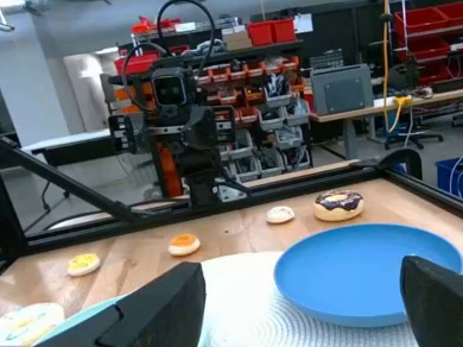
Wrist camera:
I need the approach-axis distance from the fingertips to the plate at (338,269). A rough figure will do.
about 0.30 meters
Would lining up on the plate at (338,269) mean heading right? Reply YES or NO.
YES
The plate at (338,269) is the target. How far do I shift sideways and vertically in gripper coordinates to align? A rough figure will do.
0.07 meters right, 0.17 meters down
